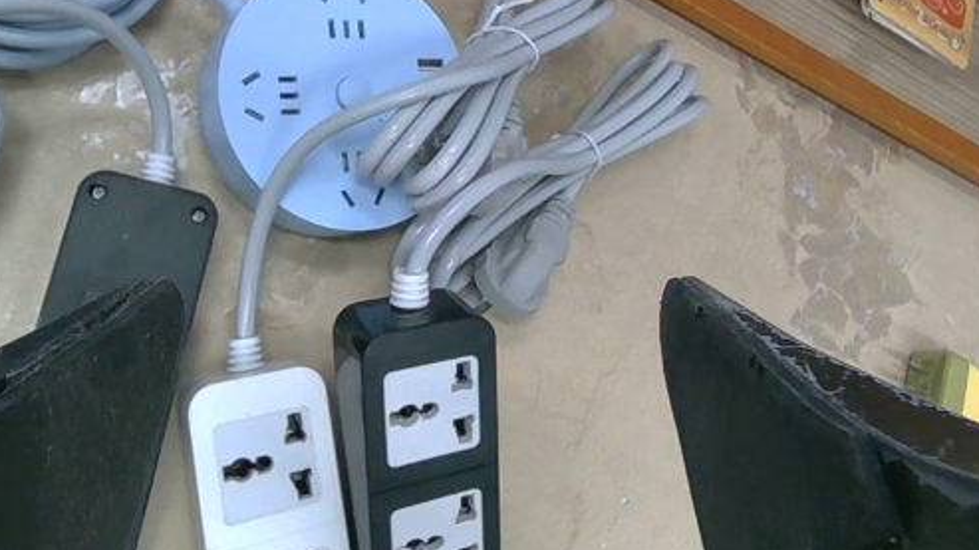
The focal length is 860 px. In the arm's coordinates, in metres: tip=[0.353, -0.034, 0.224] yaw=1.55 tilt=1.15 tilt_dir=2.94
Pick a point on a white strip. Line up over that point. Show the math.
White strip: pixel (265, 495)
Where the gripper would land: (248, 353)
Error right in the image ≈ 0.008 m
Error up in the image ≈ -0.048 m
Image right, in the arm's axes = (cos(yaw), sin(yaw)) = (cos(1.55), sin(1.55)) = (0.021, 1.000)
Image up, in the arm's axes = (-sin(yaw), cos(yaw)) = (-1.000, 0.021)
Move = error right × image right + error up × image up = 0.008 × (0.021, 1.000) + (-0.048) × (-1.000, 0.021) = (0.048, 0.007) m
Target = tip + move = (0.353, -0.034) + (0.048, 0.007) = (0.401, -0.027) m
Length of the move = √(0.048² + 0.007²) = 0.049 m
Lined up before the move (within 0.02 m)? 0.049 ≥ 0.02, so no
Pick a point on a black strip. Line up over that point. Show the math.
Black strip: pixel (431, 453)
Where the gripper would land: (248, 353)
Error right in the image ≈ 0.058 m
Error up in the image ≈ -0.033 m
Image right, in the arm's axes = (cos(yaw), sin(yaw)) = (cos(1.55), sin(1.55)) = (0.021, 1.000)
Image up, in the arm's axes = (-sin(yaw), cos(yaw)) = (-1.000, 0.021)
Move = error right × image right + error up × image up = 0.058 × (0.021, 1.000) + (-0.033) × (-1.000, 0.021) = (0.034, 0.057) m
Target = tip + move = (0.353, -0.034) + (0.034, 0.057) = (0.387, 0.023) m
Length of the move = √(0.034² + 0.057²) = 0.066 m
Lined up before the move (within 0.02 m)? 0.066 ≥ 0.02, so no
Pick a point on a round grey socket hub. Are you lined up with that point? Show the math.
Round grey socket hub: pixel (332, 86)
Where the gripper would land: (248, 353)
Error right in the image ≈ 0.023 m
Error up in the image ≈ 0.102 m
Image right, in the arm's axes = (cos(yaw), sin(yaw)) = (cos(1.55), sin(1.55)) = (0.021, 1.000)
Image up, in the arm's axes = (-sin(yaw), cos(yaw)) = (-1.000, 0.021)
Move = error right × image right + error up × image up = 0.023 × (0.021, 1.000) + 0.102 × (-1.000, 0.021) = (-0.102, 0.025) m
Target = tip + move = (0.353, -0.034) + (-0.102, 0.025) = (0.251, -0.009) m
Length of the move = √((-0.102)² + 0.025²) = 0.105 m
Lined up (within 0.02 m)? 0.105 ≥ 0.02, so no
